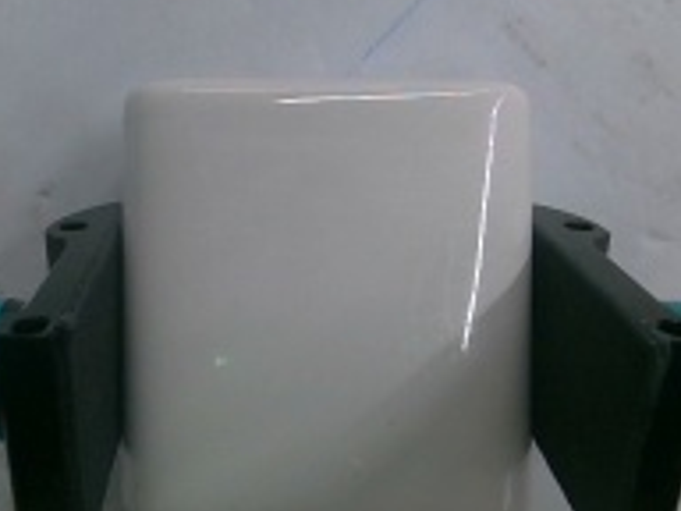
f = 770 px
point-to-point distance point [83, 108]–the glossy white plug adapter at [320, 303] (centimeters) ... 6
point [501, 356] range from camera (centimeters) ... 8
distance camera to the glossy white plug adapter at [320, 303] (centimeters) ... 7
depth of point [161, 345] (centimeters) ... 7
